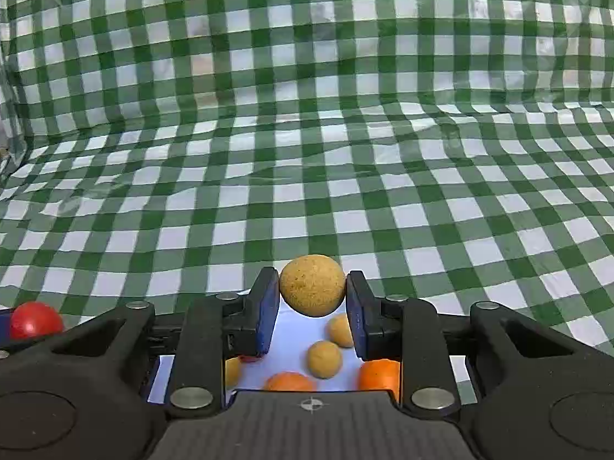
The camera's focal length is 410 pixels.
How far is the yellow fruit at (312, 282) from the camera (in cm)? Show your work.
Physical size: about 2.2 cm
Endpoints: (312, 254), (312, 316)
Size in the image = 316 - 254 = 62 px
Distance from the camera = focal length * physical size / size in the image = 410 * 2.2 / 62 = 14.5 cm
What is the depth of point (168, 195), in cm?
46.4
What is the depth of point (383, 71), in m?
0.602
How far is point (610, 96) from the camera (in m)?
0.605
